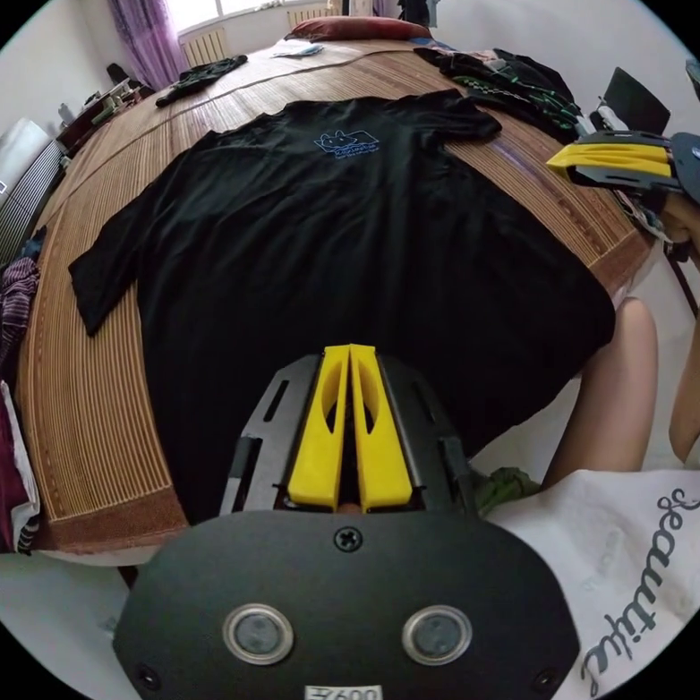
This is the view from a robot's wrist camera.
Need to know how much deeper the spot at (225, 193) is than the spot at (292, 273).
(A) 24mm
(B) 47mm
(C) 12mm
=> B
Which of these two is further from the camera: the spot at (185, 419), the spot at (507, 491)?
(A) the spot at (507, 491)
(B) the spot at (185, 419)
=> A
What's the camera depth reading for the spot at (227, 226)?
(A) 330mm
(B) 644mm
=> A
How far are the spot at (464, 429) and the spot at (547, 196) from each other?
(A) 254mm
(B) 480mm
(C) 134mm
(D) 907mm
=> B
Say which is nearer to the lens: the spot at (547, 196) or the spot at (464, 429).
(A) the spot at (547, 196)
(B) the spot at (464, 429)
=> B
